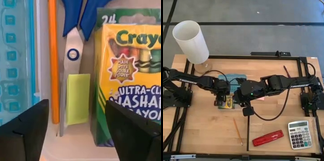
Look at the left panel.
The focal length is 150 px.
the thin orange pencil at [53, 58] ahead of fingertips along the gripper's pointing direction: 31 mm
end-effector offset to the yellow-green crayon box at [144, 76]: 49 mm right; 23 mm up; 5 mm forward
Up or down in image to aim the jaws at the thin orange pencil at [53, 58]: up
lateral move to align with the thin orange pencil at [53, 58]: 20 mm left
